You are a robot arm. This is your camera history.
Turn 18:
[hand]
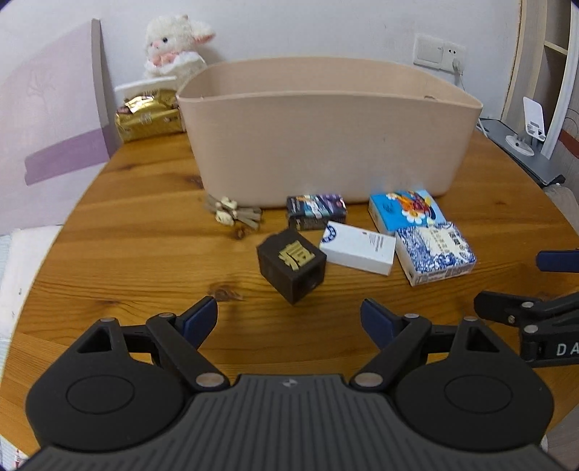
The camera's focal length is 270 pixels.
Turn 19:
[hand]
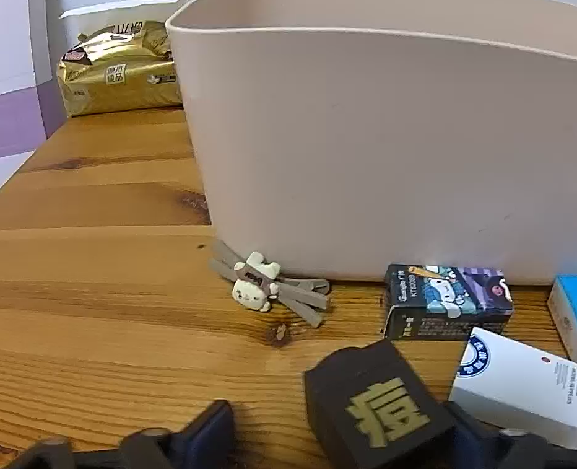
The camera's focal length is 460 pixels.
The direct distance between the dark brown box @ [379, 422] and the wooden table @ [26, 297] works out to 20 centimeters.
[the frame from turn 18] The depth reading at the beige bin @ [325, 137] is 20 centimeters.
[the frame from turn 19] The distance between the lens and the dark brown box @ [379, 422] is 12 centimeters.
